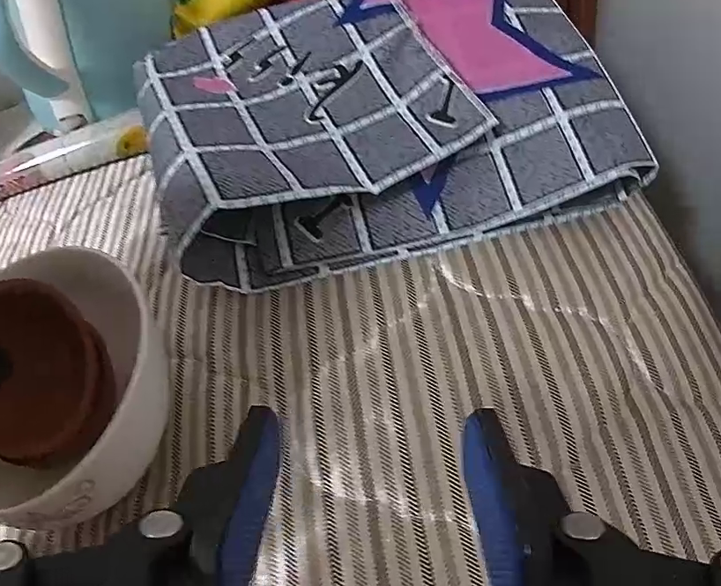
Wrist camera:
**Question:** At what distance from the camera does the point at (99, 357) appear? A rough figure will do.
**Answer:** Approx. 19cm.

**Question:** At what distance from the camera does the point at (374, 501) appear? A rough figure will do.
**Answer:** Approx. 19cm.

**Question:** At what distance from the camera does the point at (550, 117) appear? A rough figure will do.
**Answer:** Approx. 26cm.

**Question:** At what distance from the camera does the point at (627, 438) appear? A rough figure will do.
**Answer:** Approx. 19cm.

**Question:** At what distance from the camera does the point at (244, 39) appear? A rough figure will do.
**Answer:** Approx. 29cm.

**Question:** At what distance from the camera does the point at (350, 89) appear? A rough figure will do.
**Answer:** Approx. 28cm.

